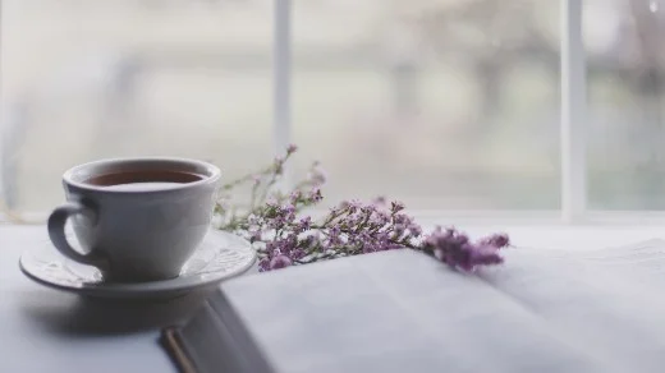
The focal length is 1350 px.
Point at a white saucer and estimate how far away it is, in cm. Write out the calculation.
Pixel: (193, 271)
Opposite edges: (22, 271), (252, 263)
Size in pixels = sqrt((252 - 22)^2 + (271 - 263)^2) = 230 px
Actual size: about 14.1 cm
Distance = focal length * actual size / size in pixels = 1350 * 14.1 / 230 = 82.8 cm
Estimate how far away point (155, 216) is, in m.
0.78
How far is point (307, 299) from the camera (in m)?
0.73
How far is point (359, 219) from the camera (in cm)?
87.0
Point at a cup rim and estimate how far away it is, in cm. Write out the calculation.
Pixel: (137, 160)
Opposite edges: (63, 175), (220, 171)
Size in pixels = sqrt((220 - 63)^2 + (175 - 171)^2) = 157 px
Actual size: about 9.6 cm
Distance = focal length * actual size / size in pixels = 1350 * 9.6 / 157 = 82.5 cm
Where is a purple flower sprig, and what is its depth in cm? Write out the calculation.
Pixel: (338, 225)
Opposite edges: (218, 205), (499, 253)
Size in pixels = sqrt((499 - 218)^2 + (253 - 205)^2) = 285 px
Actual size: about 18.4 cm
Distance = focal length * actual size / size in pixels = 1350 * 18.4 / 285 = 87.2 cm
